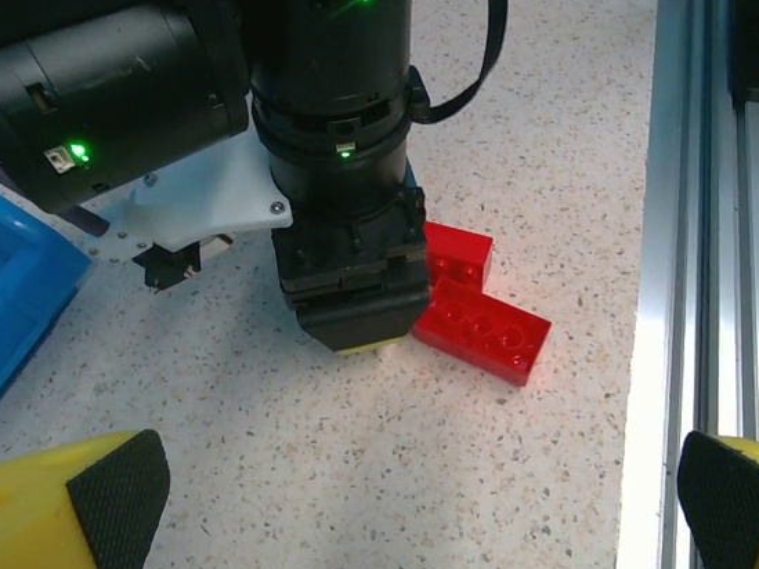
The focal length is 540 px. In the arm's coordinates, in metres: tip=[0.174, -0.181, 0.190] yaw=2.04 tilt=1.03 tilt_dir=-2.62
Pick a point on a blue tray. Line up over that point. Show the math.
Blue tray: at (29, 269)
Where the gripper would land: (454, 547)
Error right in the image ≈ -0.217 m
Error up in the image ≈ 0.122 m
Image right, in the arm's axes = (cos(yaw), sin(yaw)) = (cos(2.04), sin(2.04)) = (-0.452, 0.892)
Image up, in the arm's axes = (-sin(yaw), cos(yaw)) = (-0.892, -0.452)
Move = error right · image right + error up · image up = -0.217 · (-0.452, 0.892) + 0.122 · (-0.892, -0.452) = (-0.011, -0.249) m
Goal = tip + move = (0.174, -0.181) + (-0.011, -0.249) = (0.163, -0.430) m
Distance to move = √((-0.011)² + (-0.249)²) = 0.249 m
Lined up before moving (within 0.02 m)? 0.249 ≥ 0.02, so no
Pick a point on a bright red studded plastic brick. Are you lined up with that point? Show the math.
Bright red studded plastic brick: at (474, 328)
Where the gripper would land: (454, 547)
Error right in the image ≈ 0.013 m
Error up in the image ≈ 0.099 m
Image right, in the arm's axes = (cos(yaw), sin(yaw)) = (cos(2.04), sin(2.04)) = (-0.452, 0.892)
Image up, in the arm's axes = (-sin(yaw), cos(yaw)) = (-0.892, -0.452)
Move = error right · image right + error up · image up = 0.013 · (-0.452, 0.892) + 0.099 · (-0.892, -0.452) = (-0.094, -0.033) m
Goal = tip + move = (0.174, -0.181) + (-0.094, -0.033) = (0.080, -0.214) m
Distance to move = √((-0.094)² + (-0.033)²) = 0.100 m
Lined up (within 0.02 m)? 0.100 ≥ 0.02, so no
